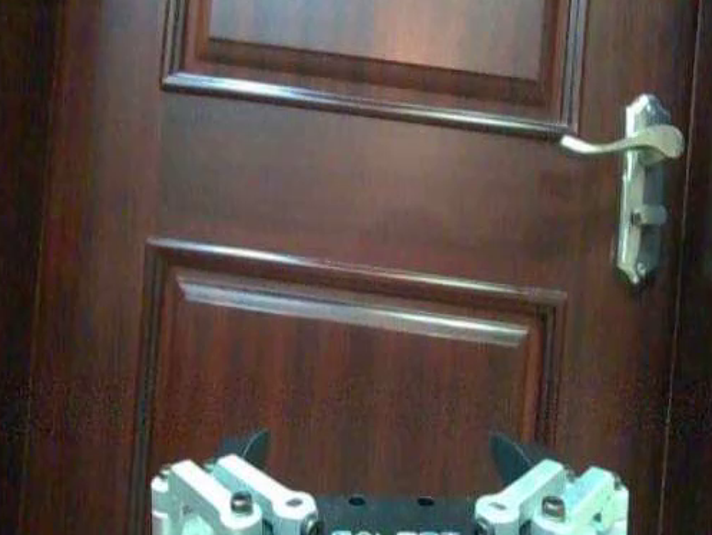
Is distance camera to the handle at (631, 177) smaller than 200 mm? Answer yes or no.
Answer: No
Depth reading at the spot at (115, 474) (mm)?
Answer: Around 495 mm
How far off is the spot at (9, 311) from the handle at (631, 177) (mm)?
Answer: Around 646 mm
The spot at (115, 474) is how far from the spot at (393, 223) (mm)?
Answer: Around 361 mm
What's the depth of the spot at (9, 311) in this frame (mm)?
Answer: Around 464 mm
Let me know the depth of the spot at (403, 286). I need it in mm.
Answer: Around 500 mm
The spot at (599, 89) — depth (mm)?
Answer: Around 506 mm
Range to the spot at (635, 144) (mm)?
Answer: Around 450 mm
